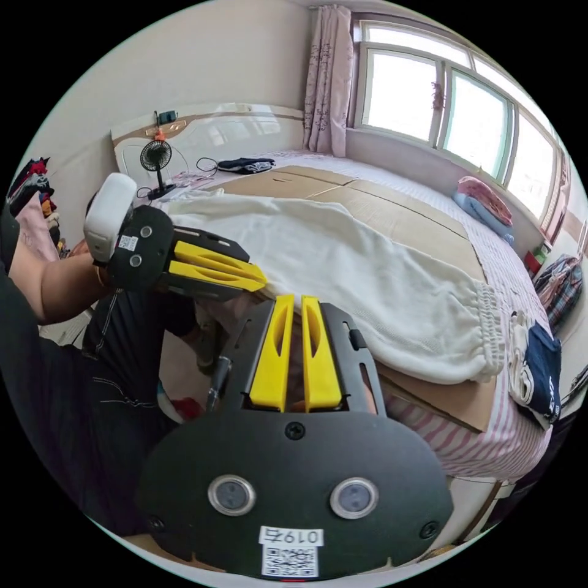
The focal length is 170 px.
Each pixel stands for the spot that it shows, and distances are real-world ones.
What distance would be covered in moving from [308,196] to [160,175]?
4.433ft

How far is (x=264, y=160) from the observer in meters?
1.495

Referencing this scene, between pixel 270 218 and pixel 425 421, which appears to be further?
pixel 270 218

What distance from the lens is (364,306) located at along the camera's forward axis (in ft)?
1.361

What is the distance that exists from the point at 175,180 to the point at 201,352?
1.831 metres

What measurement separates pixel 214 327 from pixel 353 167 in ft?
8.770

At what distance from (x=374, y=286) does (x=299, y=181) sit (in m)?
1.155

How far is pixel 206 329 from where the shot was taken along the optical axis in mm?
1294

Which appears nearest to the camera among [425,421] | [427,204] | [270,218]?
[425,421]

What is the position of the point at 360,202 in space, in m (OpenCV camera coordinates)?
(0.437, -0.610, 0.958)

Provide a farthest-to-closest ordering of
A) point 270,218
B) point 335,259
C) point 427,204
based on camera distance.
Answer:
point 427,204 → point 270,218 → point 335,259

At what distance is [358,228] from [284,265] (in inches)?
14.55

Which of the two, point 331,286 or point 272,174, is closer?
point 331,286

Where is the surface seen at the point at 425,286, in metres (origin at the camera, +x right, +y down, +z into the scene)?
(0.430, -0.036, 0.461)

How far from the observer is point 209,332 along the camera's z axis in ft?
4.230

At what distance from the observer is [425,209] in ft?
3.524

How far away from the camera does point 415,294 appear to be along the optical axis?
44.9 centimetres

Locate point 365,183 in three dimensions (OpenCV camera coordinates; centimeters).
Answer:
(68.3, -106.8, 132.3)

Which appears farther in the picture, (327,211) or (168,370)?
(168,370)

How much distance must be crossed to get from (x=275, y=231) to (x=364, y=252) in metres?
0.353

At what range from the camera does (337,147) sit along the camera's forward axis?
2441mm

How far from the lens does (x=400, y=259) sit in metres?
0.535

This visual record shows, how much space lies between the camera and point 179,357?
53.68 inches
